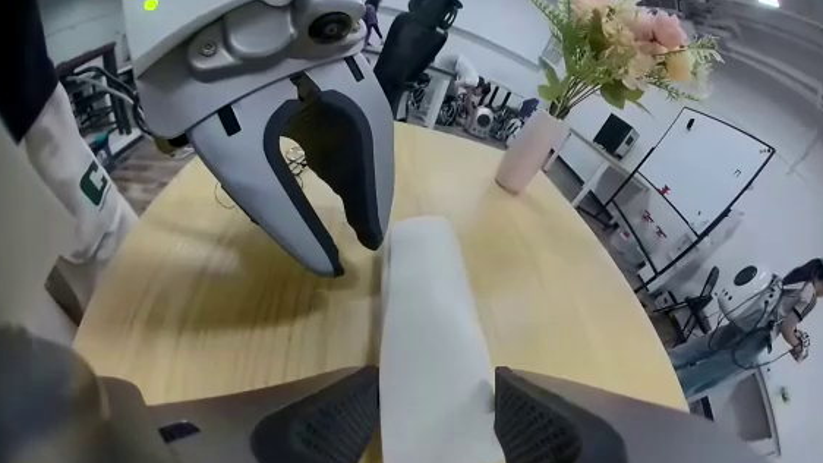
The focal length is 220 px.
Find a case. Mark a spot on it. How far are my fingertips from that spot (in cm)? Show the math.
Where the fingertips would meet: at (423, 363), depth ≈ 10.7 cm
Case: at (428, 323), depth ≈ 13.5 cm
Ahead = object depth - fingertip depth = 13.5 - 10.7 = 2.8 cm
Right of the fingertips ≈ 0.2 cm
Down from the fingertips ≈ -1.3 cm
Distance = sqrt(ahead^2 + right^2 + down^2) = sqrt(2.8^2 + 0.2^2 + (-1.3)^2) = 3.1 cm
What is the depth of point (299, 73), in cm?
7.8
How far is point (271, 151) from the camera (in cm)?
8.2
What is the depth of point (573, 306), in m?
0.213
